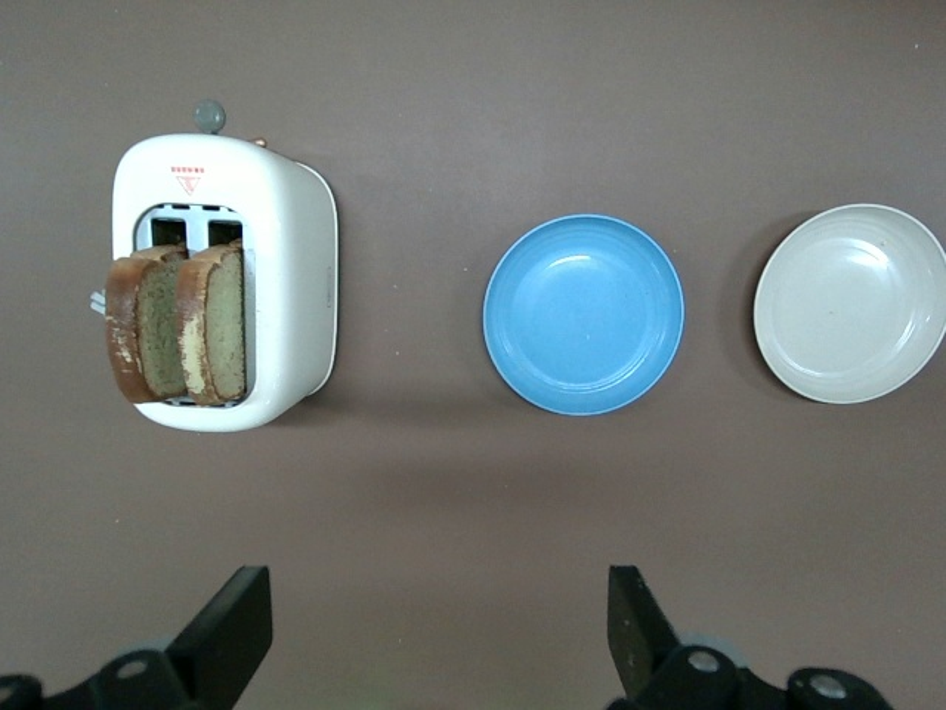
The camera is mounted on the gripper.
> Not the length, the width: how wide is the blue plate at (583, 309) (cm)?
The span of the blue plate at (583, 309) from edge to edge is 19.8 cm.
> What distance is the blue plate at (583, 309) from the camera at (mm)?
Relative to the camera, the blue plate at (583, 309) sits at a depth of 581 mm.
